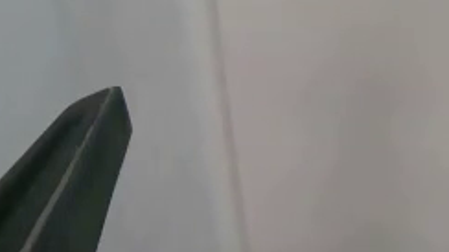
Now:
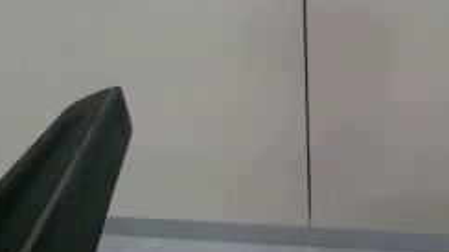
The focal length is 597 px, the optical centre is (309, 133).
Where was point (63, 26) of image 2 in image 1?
[360, 139]
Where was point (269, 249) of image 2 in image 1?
out of view
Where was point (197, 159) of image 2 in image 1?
out of view
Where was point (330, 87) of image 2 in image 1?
out of view
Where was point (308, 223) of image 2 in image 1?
out of view
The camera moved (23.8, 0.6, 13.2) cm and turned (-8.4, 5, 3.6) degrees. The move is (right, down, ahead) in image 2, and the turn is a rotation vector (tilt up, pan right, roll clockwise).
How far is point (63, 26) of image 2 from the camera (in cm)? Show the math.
In image 1: (360, 139)
Lens distortion: small
Corrected for the turn = (360, 139) rotated by (8.4, -5, -3.6) degrees = (305, 49)
Disparity in x = 305 − 63 = 242 px
Pixels from centre = 305 − 309 = -4 px
Depth = (focal length × move right − pixels from centre × move ahead) ÷ disparity = (597 × 23.8 − (-4) × 13.2) ÷ 242 = (14208.6 − (-52.8)) ÷ 242 = 14261.4 ÷ 242 = 58.9 cm
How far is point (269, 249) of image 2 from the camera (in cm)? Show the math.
In image 1: out of view, so can't triangulate
Estimated depth ≈ 87.1 cm
